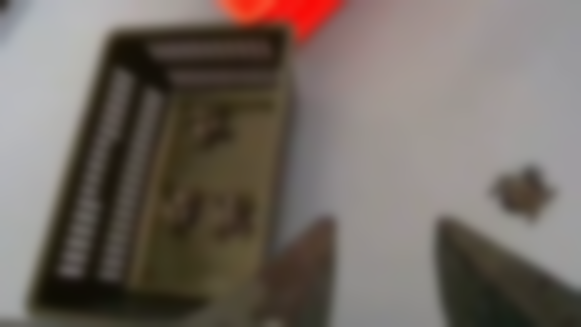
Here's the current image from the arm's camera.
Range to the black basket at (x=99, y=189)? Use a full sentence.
The range from the camera to the black basket at (x=99, y=189) is 0.246 m.
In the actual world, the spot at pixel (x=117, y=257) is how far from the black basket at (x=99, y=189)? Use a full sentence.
Measured in 3D, the distance from the spot at pixel (x=117, y=257) to the black basket at (x=99, y=189) is 0.041 m.
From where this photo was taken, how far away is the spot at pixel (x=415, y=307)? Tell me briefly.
The spot at pixel (x=415, y=307) sits 0.212 m from the camera.
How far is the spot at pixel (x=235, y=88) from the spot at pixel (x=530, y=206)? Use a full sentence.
As the crow flies, the spot at pixel (x=235, y=88) to the spot at pixel (x=530, y=206) is 0.181 m.
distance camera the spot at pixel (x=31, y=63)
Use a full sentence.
The spot at pixel (x=31, y=63) has a depth from the camera of 0.348 m.
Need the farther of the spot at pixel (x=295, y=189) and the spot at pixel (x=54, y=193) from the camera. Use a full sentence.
Of the spot at pixel (x=295, y=189) and the spot at pixel (x=54, y=193), the one farther from the camera is the spot at pixel (x=54, y=193).
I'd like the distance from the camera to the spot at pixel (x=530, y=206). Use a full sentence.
From where the picture was taken, the spot at pixel (x=530, y=206) is about 0.208 m away.
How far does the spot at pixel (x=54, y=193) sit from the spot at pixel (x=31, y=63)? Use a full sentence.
The vector from the spot at pixel (x=31, y=63) to the spot at pixel (x=54, y=193) has a length of 0.113 m.
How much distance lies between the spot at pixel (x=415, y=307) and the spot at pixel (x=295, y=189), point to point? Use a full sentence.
The estimated distance from the spot at pixel (x=295, y=189) to the spot at pixel (x=415, y=307) is 0.091 m.
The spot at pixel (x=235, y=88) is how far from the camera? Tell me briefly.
The spot at pixel (x=235, y=88) sits 0.275 m from the camera.
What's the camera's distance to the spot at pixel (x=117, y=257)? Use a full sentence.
The distance between the lens and the spot at pixel (x=117, y=257) is 0.256 m.
